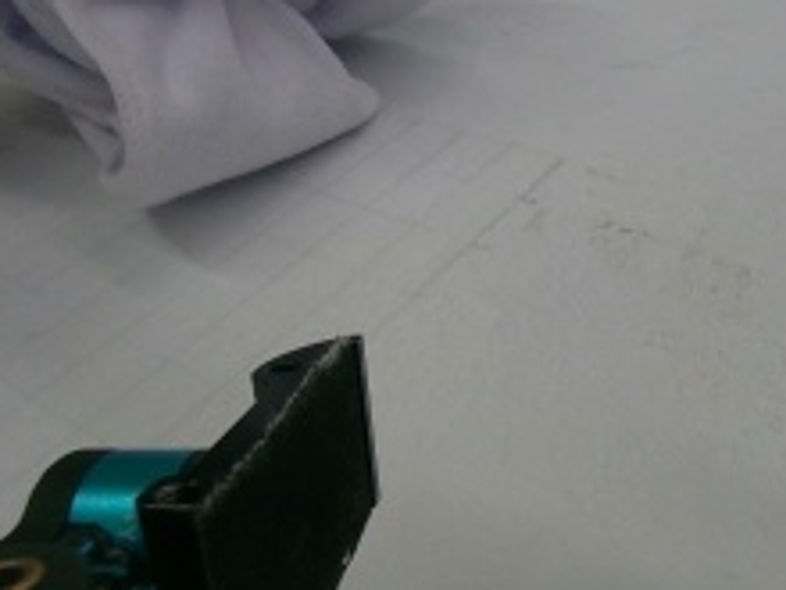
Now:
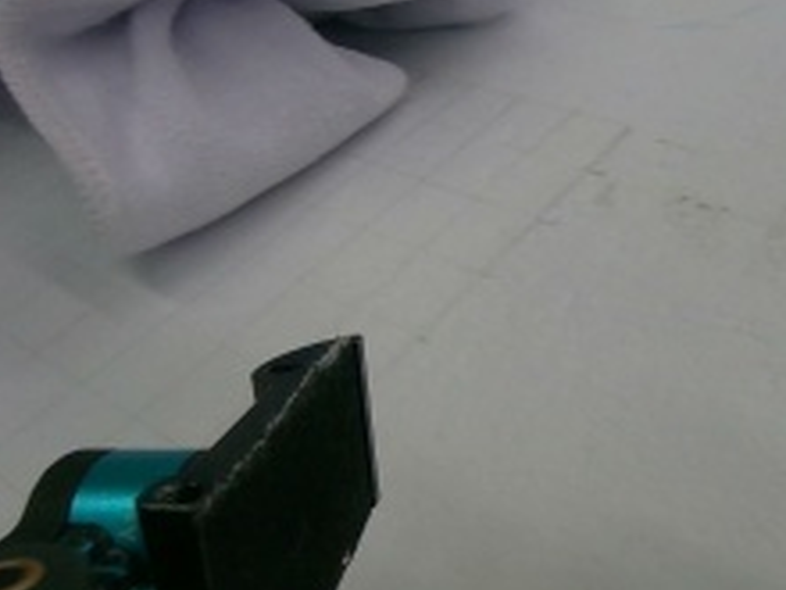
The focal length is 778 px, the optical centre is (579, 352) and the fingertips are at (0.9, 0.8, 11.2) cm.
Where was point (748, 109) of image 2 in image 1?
[672, 141]
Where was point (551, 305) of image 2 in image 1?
[479, 322]
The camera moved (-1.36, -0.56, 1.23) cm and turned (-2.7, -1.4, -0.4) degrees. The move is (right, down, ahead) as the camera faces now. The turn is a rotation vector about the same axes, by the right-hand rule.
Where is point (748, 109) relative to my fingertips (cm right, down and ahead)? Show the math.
Same point in image 1: (672, 141)
Lens distortion: small
Corrected for the turn = (672, 141) rotated by (2.7, 1.4, 0.4) degrees = (694, 101)
Disparity in x = 694 - 748 = -54 px
Pixels from centre = 694 - 579 = 115 px
Depth = (focal length · move right - pixels from centre · move ahead) / disparity = (778 · (-1.36) - 115 · 1.23) / (-54) = (-1058.08 - 141.45) / (-54) = -1199.53 / (-54) = 22.2 cm
Right of the camera = (x - centre x) · depth / focal length = (748 - 579) · 22.2 / 778 = 4.8 cm
Down from the camera = (y - centre y) · depth / focal length = (109 - 352) · 22.2 / 778 = -6.9 cm
Offset = (right, down, depth) - fingertips = (4.8, -6.9, 22.2) - (0.9, 0.8, 11.2) = (3.9, -7.7, 11.0) cm
Between the fingers? no
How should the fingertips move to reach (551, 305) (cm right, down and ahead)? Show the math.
Same point in image 1: (479, 322)
Lens distortion: small
Corrected for the turn = (479, 322) rotated by (2.7, 1.4, 0.4) degrees = (498, 285)
Disparity in x = 498 - 551 = -53 px
Pixels from centre = 498 - 579 = -81 px
Depth = (focal length · move right - pixels from centre · move ahead) / disparity = (778 · (-1.36) - (-81) · 1.23) / (-53) = (-1058.08 - (-99.63)) / (-53) = -958.45 / (-53) = 18.1 cm
Right of the camera = (x - centre x) · depth / focal length = (551 - 579) · 18.1 / 778 = -0.7 cm
Down from the camera = (y - centre y) · depth / focal length = (305 - 352) · 18.1 / 778 = -1.1 cm
Offset = (right, down, depth) - fingertips = (-0.7, -1.1, 18.1) - (0.9, 0.8, 11.2) = (-1.6, -1.9, 6.9) cm
Between the fingers? no
